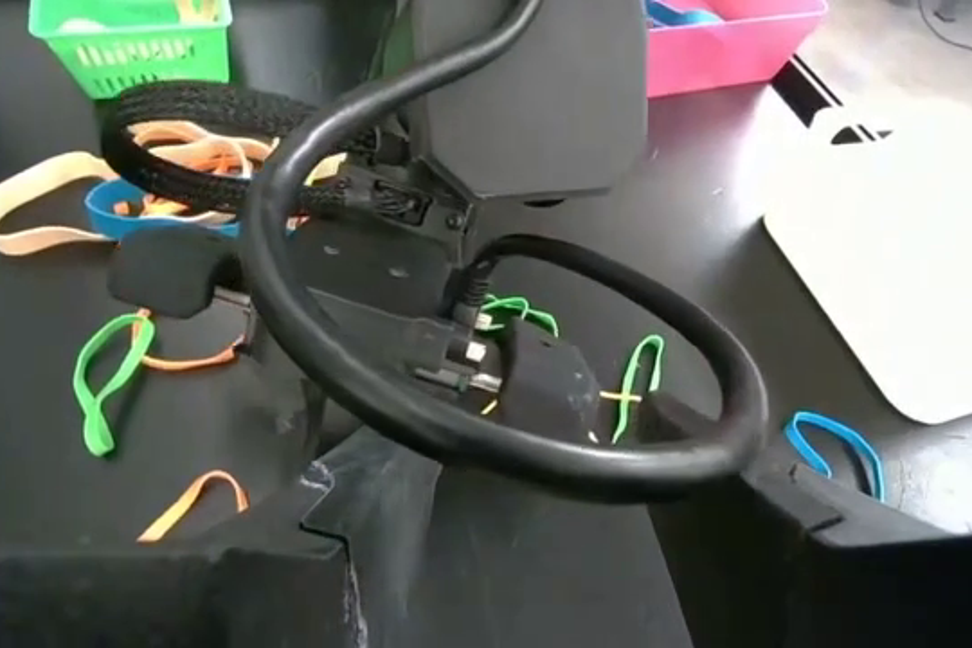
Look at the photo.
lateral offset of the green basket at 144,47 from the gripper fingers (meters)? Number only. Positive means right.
-0.233

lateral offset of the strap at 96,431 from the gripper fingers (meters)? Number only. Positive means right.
-0.190

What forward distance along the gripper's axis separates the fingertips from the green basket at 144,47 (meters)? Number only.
0.311

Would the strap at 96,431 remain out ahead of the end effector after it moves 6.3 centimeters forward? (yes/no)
yes

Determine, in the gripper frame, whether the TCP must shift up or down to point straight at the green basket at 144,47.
up

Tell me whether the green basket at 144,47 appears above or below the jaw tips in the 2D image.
above

